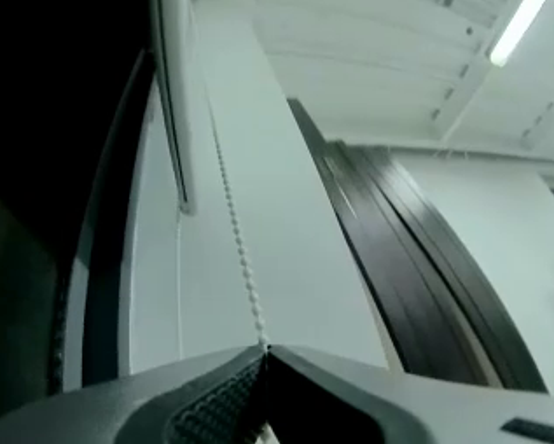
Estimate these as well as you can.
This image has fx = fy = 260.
which one closer to camera, point (455, 317) or point (332, 348)? Answer: Point (332, 348) is closer to the camera.
which one closer to camera, point (343, 130) or point (374, 284)? Answer: Point (374, 284) is closer to the camera.
which one closer to camera, point (367, 121) or point (214, 268)? Answer: Point (214, 268) is closer to the camera.
depth from camera for point (434, 138)
(in meters) Answer: Estimated at 2.248 m.
Estimate the distance that separates point (455, 317) and point (343, 130). (in meters) Answer: I'd say 1.854 m.
Length of the straight line joining point (332, 348) and point (374, 284)? (in meters) Answer: They're about 0.150 m apart.
What's the 3D distance point (434, 138) to point (214, 268)? (in meters) Answer: Roughly 2.650 m in a straight line.
